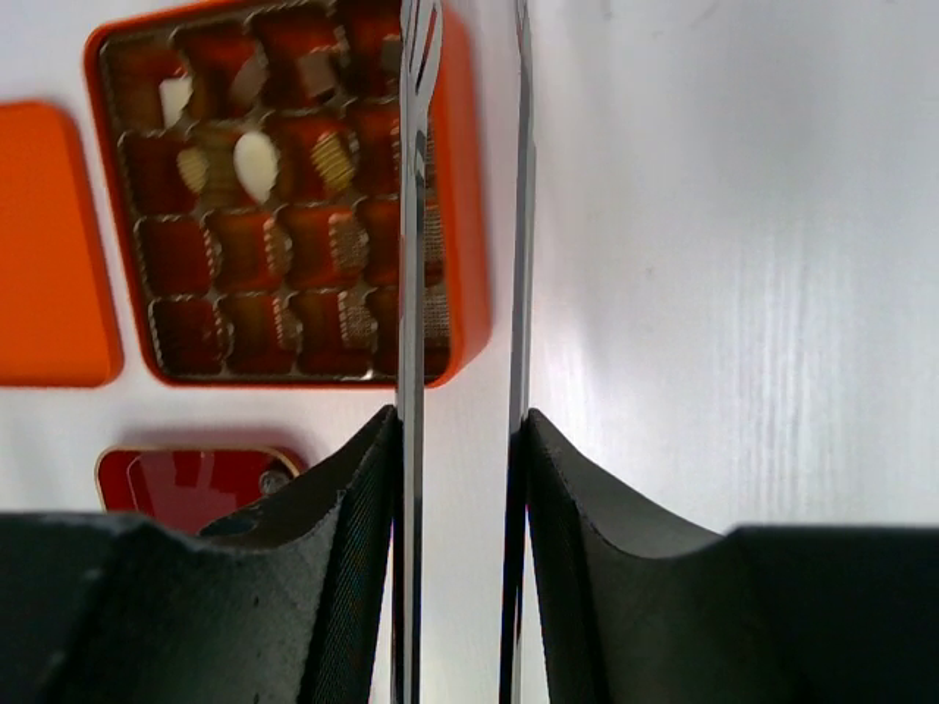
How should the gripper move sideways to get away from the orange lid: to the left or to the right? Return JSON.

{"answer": "right"}

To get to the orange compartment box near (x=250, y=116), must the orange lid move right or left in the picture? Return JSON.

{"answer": "right"}

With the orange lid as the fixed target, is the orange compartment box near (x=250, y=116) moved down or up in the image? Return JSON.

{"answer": "down"}

